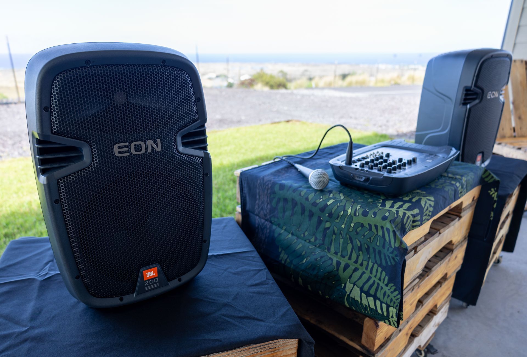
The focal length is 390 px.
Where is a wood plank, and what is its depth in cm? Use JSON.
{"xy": [414, 296], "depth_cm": 105.4}
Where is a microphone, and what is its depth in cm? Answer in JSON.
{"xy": [314, 176], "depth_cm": 100.5}
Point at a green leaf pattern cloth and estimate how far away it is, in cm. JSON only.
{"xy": [345, 230], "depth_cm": 92.5}
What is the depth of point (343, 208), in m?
0.93
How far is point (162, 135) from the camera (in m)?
0.73
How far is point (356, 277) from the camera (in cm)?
91.9
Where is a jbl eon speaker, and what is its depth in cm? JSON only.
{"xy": [120, 167], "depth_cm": 69.7}
